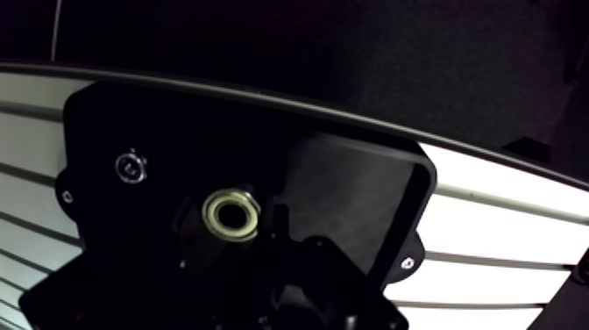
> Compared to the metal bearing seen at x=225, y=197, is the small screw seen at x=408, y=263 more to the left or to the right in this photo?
Right.
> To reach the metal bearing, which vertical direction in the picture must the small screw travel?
Up.
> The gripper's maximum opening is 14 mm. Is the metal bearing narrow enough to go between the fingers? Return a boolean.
False
